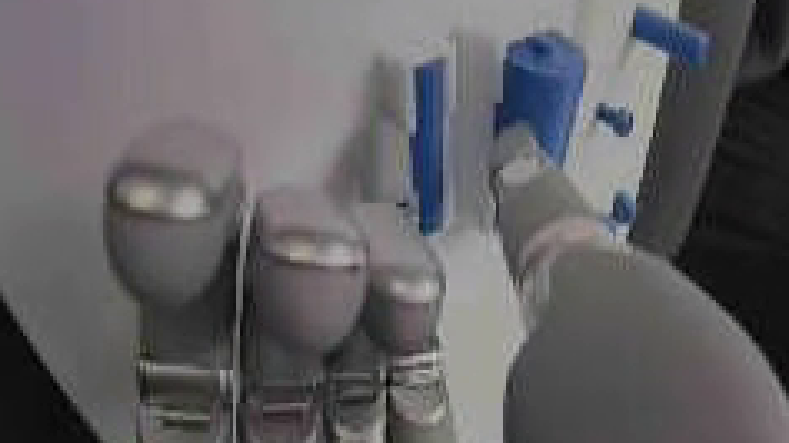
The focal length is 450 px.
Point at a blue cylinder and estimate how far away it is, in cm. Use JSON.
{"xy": [544, 71], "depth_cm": 13.9}
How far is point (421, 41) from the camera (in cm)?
13.8
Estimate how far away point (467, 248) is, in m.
0.205
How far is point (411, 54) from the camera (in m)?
0.137
